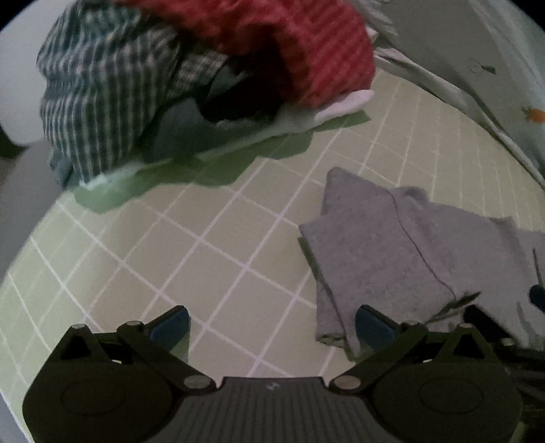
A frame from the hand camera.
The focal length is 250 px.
<question>Verify: point column 92, row 391 has smaller depth from the camera than point column 124, row 234. Return a boolean.</question>
<answer>True</answer>
<question>Give the depth of the pale green grid-patterned sheet near column 204, row 245 relative to the camera.</question>
<answer>Depth: 17.3 centimetres.</answer>
<question>If I'm looking through this camera, how far away is point column 114, row 209?</question>
<answer>Point column 114, row 209 sits about 18.3 centimetres away.</answer>
<question>how far away is the pale green grid-patterned sheet near column 204, row 245 from point column 92, row 391</question>
<answer>Somewhere around 13.3 centimetres.</answer>
